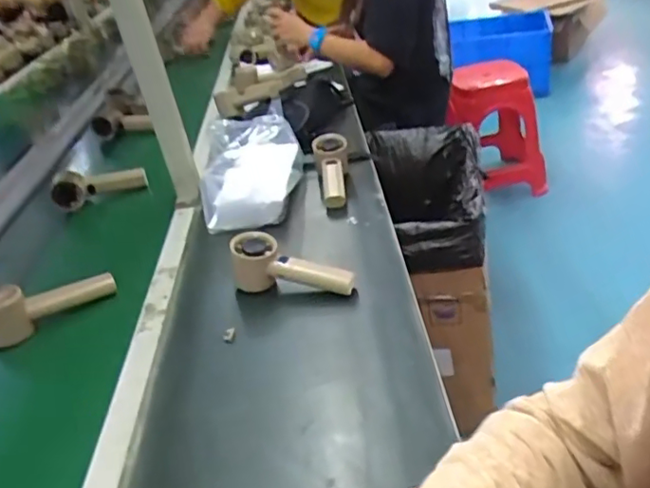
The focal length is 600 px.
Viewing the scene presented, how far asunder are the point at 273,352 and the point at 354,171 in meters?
0.474

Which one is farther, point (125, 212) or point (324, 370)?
point (125, 212)

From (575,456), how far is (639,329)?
95 millimetres

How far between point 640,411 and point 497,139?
2.339 m

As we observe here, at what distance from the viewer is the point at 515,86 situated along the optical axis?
2153 mm

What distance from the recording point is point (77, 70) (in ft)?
5.656

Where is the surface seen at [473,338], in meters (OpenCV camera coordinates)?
(0.316, 0.201, 1.261)

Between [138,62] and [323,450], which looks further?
[138,62]

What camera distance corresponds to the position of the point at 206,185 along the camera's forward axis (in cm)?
89.8

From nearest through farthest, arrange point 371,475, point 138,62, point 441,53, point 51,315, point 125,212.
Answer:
point 371,475 → point 51,315 → point 138,62 → point 125,212 → point 441,53

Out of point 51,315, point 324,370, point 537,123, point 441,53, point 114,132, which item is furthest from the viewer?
point 537,123

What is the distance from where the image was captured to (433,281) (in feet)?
3.807

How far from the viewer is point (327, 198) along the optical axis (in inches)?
36.72

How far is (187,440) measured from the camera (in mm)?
573

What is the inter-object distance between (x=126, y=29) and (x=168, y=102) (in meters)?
0.110

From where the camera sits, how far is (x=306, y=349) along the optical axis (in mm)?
664

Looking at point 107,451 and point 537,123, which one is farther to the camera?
point 537,123

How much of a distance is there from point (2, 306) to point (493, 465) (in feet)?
2.007

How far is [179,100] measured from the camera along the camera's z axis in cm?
177.3

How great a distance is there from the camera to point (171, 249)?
0.869 meters

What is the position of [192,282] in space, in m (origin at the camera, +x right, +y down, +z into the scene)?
(-0.166, 0.048, 0.767)

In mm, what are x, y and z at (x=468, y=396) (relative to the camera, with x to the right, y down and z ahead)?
(317, 337, 1315)

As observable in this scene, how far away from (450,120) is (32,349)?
4.546ft
